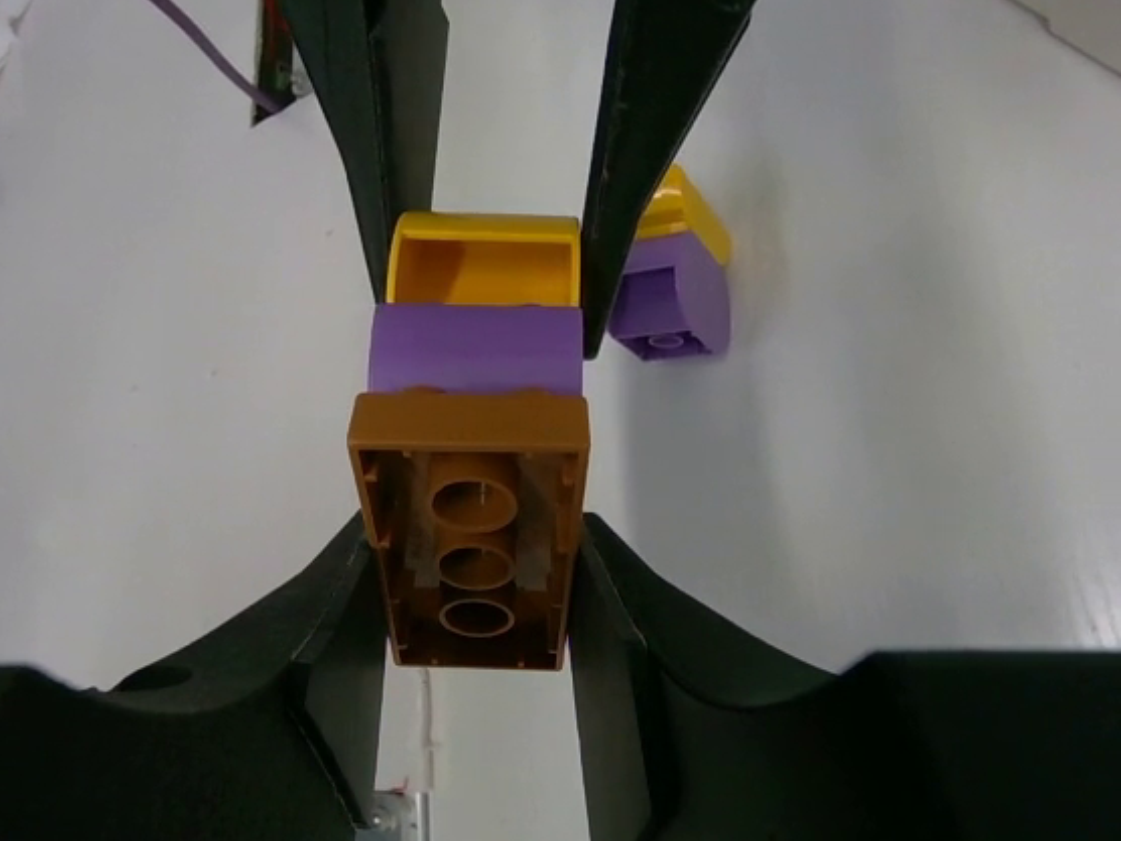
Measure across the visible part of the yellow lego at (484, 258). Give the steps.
Real span ≈ 3.2 cm
Edge pixels: (392, 256), (580, 262)
Apparent span = √((580 - 392)² + (262 - 256)²) = 188 px
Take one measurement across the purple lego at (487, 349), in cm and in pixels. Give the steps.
Real span ≈ 3.1 cm
Edge pixels: (372, 347), (581, 351)
Apparent span = √((581 - 372)² + (351 - 347)²) = 209 px
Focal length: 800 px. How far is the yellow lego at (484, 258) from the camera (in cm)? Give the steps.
Distance from the camera = focal length × real span / apparent span = 800 × 3.2 / 188 = 13.6 cm
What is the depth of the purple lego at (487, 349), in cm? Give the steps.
Distance from the camera = focal length × real span / apparent span = 800 × 3.1 / 209 = 11.9 cm
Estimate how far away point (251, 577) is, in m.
0.430
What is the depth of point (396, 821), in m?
0.348
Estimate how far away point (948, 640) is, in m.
0.258
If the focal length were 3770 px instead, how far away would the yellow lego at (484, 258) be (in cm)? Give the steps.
Distance from the camera = focal length × real span / apparent span = 3770 × 3.2 / 188 = 64.2 cm
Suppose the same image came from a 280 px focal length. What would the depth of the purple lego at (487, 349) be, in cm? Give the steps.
Distance from the camera = focal length × real span / apparent span = 280 × 3.1 / 209 = 4.2 cm
